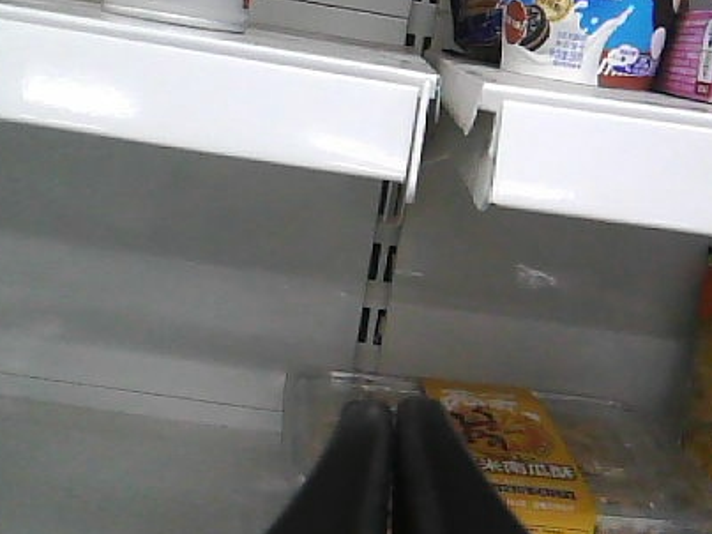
Determine whether point column 670, row 108 is positioned at a distance of less than 100 mm from the camera. Write 1 for yes and 0 for no. 0
How far is point column 320, row 75 located from point column 244, row 6, in mm? No need to be exact. around 93 mm
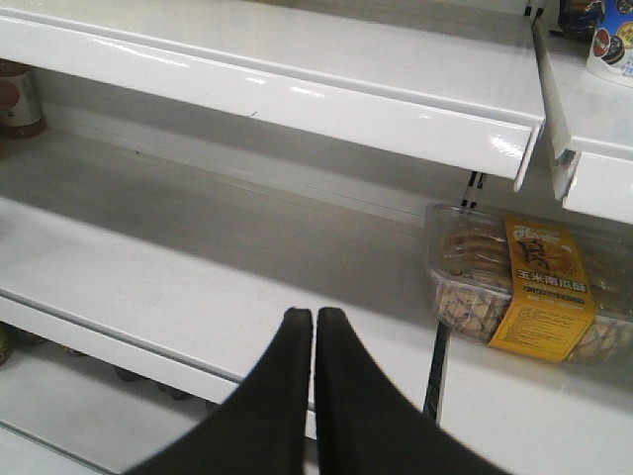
Determine whether point column 440, row 454 is positioned at a distance of less than 100 mm from the camera. Write 1 for yes and 0 for no. 1
How far is point column 440, row 454 located from point column 624, row 437, in mm? No need to be exact. around 488 mm
